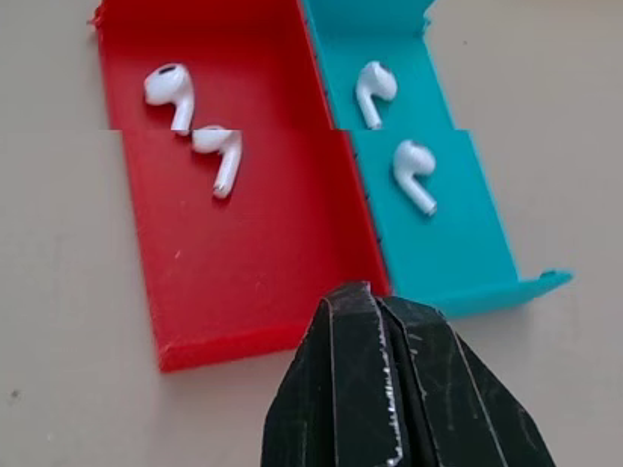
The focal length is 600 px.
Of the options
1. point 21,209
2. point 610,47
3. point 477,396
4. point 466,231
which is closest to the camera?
point 477,396

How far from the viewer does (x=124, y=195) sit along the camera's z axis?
0.210 metres

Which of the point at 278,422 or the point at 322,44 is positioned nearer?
the point at 278,422

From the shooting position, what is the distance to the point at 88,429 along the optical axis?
0.175 meters

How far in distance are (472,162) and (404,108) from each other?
0.037 meters

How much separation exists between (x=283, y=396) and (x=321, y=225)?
0.156 metres

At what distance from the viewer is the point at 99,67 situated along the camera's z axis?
0.751ft

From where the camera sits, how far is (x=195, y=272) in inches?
8.00

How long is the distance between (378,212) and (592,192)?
10.9 centimetres

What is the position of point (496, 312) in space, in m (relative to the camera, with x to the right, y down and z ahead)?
(0.072, 0.031, 0.230)

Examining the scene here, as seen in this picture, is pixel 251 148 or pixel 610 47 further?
pixel 610 47

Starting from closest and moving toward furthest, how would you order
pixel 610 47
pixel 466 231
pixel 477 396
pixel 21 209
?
pixel 477 396, pixel 21 209, pixel 466 231, pixel 610 47

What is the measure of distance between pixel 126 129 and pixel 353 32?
11.2 centimetres

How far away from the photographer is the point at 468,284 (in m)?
0.229

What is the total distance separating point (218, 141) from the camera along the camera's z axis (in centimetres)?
21.8

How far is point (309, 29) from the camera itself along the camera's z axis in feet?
0.759

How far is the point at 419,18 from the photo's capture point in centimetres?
27.5

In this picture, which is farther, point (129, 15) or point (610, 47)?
point (610, 47)

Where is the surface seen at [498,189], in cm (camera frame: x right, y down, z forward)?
(8.0, -1.9, 25.5)

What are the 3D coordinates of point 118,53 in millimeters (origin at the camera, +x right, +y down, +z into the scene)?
(-73, -68, 232)

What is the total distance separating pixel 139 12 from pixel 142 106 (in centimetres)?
3.8

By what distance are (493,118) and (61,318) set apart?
0.198 metres

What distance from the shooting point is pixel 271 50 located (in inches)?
9.96
